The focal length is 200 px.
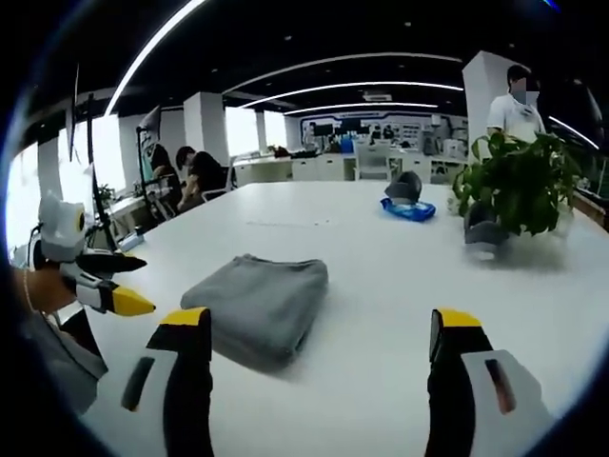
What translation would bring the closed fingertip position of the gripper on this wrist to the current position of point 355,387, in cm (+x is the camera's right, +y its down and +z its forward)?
(3.1, 11.7, 2.8)

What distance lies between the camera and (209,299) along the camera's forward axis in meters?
0.238

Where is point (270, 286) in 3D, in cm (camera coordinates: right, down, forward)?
(-6.2, 8.9, 27.0)

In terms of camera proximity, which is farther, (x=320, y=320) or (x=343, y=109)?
(x=343, y=109)

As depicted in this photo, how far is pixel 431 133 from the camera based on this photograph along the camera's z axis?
272.8 cm

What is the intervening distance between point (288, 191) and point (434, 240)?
0.710 meters

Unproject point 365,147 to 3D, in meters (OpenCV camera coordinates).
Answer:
(0.685, -1.018, 2.530)

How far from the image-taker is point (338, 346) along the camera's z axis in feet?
0.695

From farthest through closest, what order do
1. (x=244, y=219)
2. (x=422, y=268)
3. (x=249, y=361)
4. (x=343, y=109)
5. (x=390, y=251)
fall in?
(x=343, y=109) → (x=244, y=219) → (x=390, y=251) → (x=422, y=268) → (x=249, y=361)

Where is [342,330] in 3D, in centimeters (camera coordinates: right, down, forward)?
(3.5, 14.0, 23.3)

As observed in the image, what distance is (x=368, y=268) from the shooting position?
356mm

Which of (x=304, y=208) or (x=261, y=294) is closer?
(x=261, y=294)

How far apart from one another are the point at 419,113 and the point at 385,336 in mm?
6765

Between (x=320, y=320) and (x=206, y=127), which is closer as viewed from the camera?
(x=320, y=320)

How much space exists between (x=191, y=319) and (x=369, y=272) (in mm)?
312

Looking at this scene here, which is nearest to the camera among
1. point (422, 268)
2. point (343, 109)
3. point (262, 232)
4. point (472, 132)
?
point (422, 268)

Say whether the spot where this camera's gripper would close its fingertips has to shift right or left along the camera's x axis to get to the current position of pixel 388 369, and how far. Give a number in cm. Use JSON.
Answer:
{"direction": "right", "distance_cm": 7.0}

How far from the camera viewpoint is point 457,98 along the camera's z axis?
12.976 feet

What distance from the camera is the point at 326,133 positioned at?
5.568 metres

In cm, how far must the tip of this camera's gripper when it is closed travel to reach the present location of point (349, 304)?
16.9

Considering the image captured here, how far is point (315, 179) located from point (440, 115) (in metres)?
5.091

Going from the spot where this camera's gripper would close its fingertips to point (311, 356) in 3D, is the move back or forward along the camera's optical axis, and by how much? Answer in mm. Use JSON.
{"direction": "forward", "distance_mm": 72}

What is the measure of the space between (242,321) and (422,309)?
245 millimetres

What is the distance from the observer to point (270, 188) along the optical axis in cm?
107.4

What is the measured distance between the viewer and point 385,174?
98.75 inches

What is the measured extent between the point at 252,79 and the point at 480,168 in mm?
5092

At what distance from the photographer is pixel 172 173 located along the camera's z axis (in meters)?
2.008
